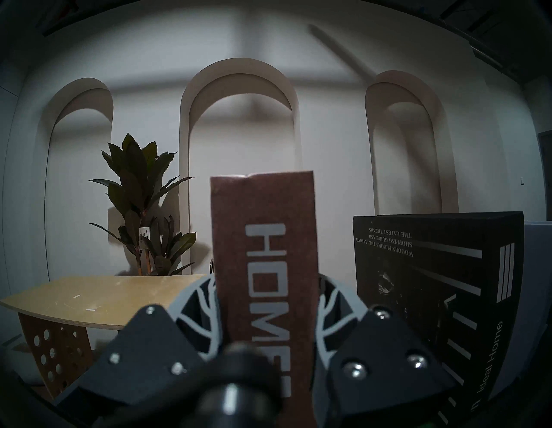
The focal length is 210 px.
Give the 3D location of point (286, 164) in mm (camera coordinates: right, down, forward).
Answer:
(113, -359, 1552)

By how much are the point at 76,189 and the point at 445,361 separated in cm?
208.8

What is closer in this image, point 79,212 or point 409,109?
point 79,212

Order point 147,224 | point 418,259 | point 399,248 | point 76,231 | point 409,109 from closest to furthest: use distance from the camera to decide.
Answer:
point 418,259 → point 399,248 → point 147,224 → point 76,231 → point 409,109

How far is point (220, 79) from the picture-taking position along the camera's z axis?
60.26 inches

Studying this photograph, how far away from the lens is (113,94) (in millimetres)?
1272

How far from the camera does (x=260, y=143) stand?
1542mm

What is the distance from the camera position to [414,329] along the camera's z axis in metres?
0.141

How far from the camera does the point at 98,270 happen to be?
4.553 feet

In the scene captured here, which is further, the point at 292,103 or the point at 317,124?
the point at 292,103

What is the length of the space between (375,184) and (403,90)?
0.936 metres

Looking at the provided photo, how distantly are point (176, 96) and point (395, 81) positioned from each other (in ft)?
5.793

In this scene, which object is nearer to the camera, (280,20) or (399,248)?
(399,248)

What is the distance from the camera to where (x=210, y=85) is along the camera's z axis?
1524mm

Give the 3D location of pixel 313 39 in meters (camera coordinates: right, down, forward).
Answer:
(0.321, -1.303, 1.413)

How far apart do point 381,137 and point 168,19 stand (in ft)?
6.394

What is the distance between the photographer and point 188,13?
134.2cm

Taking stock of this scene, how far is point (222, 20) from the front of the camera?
1362 millimetres

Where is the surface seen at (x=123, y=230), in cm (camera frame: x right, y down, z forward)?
(-89.5, 10.9, 118.6)

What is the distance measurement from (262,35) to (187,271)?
1.792 meters

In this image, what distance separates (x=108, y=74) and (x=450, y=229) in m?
2.035

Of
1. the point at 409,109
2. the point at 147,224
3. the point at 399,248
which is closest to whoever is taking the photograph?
the point at 399,248

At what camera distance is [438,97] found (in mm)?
1490
